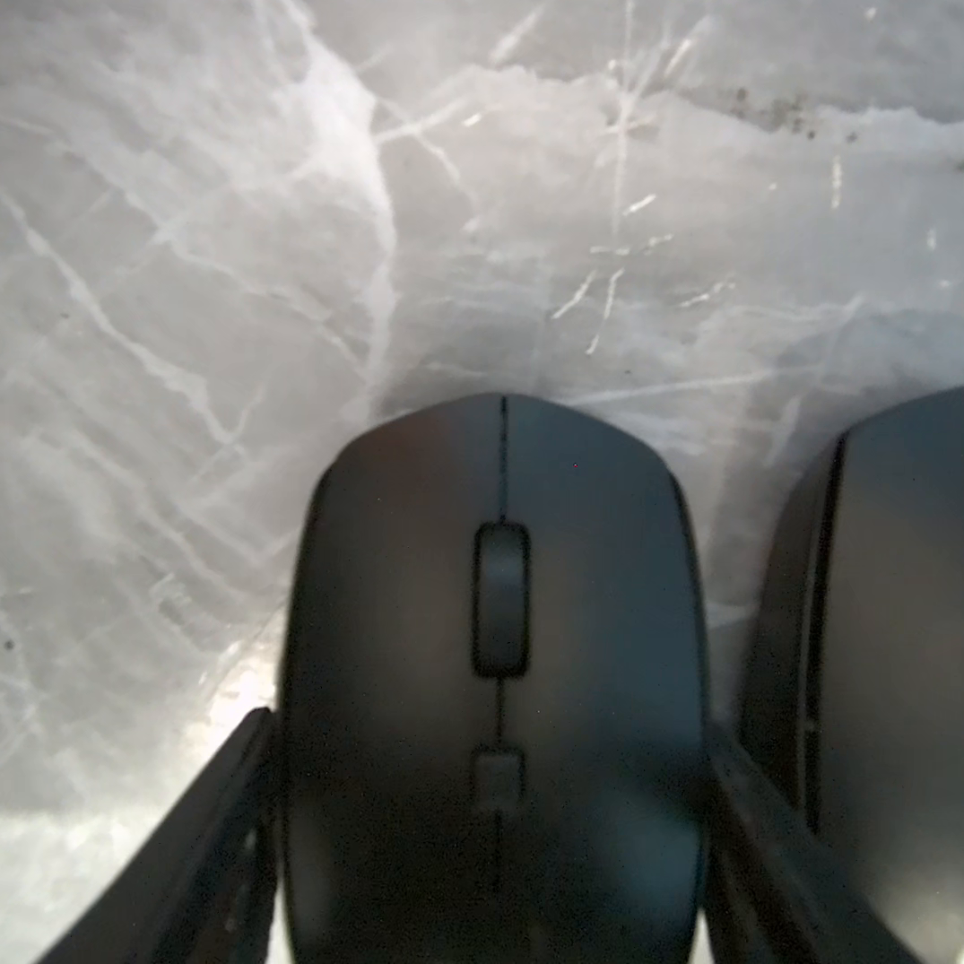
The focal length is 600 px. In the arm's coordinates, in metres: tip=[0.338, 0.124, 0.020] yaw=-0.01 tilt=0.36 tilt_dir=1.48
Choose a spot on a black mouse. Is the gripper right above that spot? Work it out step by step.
Black mouse: at (492, 588)
Spot straight below the gripper: (516, 758)
Gap right in the image ≈ -0.003 m
Gap up in the image ≈ 0.031 m
Image right, in the arm's axes = (cos(yaw), sin(yaw)) = (cos(-0.01), sin(-0.01)) = (1.000, -0.010)
Image up, in the arm's axes = (-sin(yaw), cos(yaw)) = (0.010, 1.000)
Move = gap right · image right + gap up · image up = -0.003 · (1.000, -0.010) + 0.031 · (0.010, 1.000) = (-0.003, 0.031) m
New position = tip + move = (0.338, 0.124) + (-0.003, 0.031) = (0.335, 0.155) m
Distance to move = √((-0.003)² + 0.031²) = 0.031 m
Lined up (within 0.02 m)? 0.031 ≥ 0.02, so no
